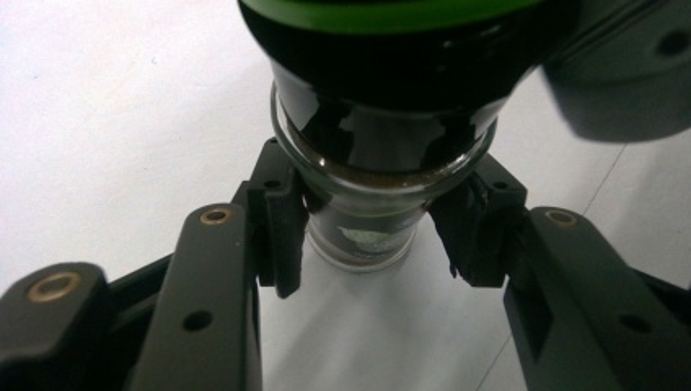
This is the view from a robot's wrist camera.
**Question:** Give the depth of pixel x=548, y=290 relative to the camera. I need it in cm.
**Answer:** 5.4 centimetres

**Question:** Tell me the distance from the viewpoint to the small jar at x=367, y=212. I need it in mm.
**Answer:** 69 millimetres

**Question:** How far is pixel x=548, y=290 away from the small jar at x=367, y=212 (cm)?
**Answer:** 3.3 centimetres

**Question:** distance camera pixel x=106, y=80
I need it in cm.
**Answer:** 16.7 centimetres

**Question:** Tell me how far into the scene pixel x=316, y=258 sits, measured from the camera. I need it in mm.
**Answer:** 133 millimetres

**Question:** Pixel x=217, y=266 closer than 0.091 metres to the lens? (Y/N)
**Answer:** Y

